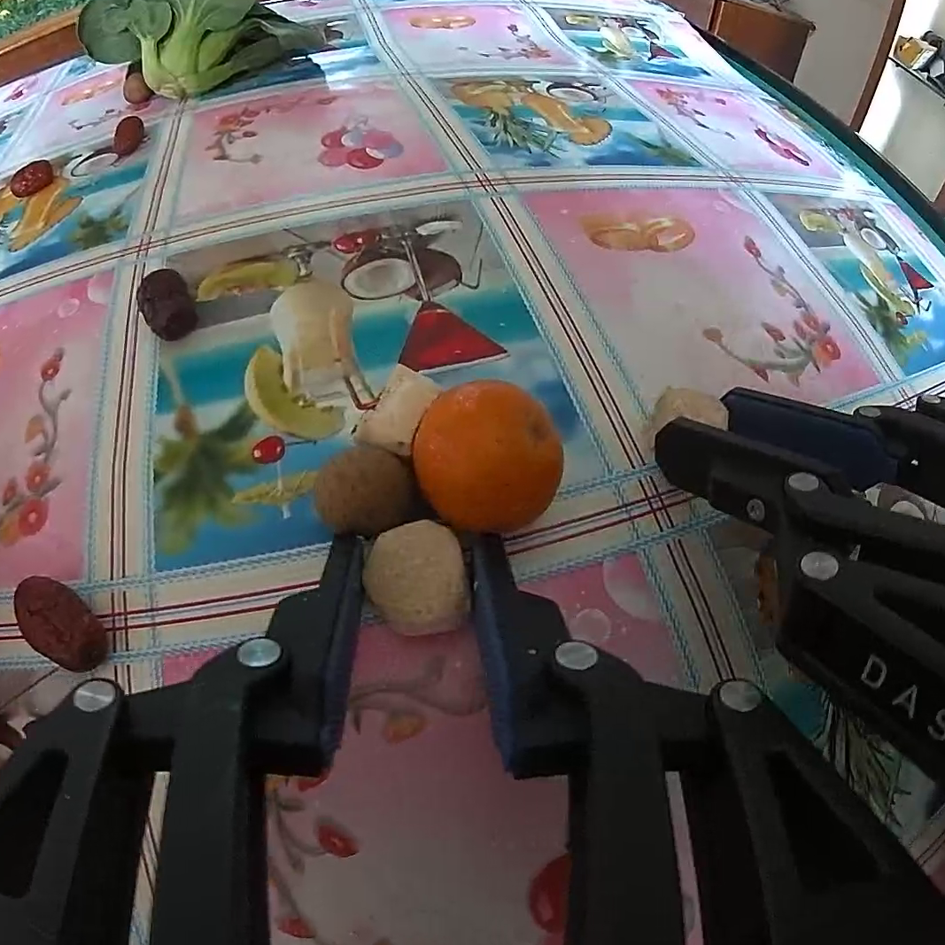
(1) Grasp planning: width of the orange at pixel (485, 442)? Answer in a sentence.
Solution: The true width of the orange at pixel (485, 442) is 3.3 cm.
(2) please estimate depth for the orange at pixel (485, 442)
Answer in a sentence.
Solution: In camera coordinates, the orange at pixel (485, 442) has a depth of 11.4 cm.
(3) Along the viewing direction, how far away is the brown round fruit at pixel (37, 174)? Answer in a sentence.
Solution: In this image, the depth of the brown round fruit at pixel (37, 174) is roughly 22.8 cm.
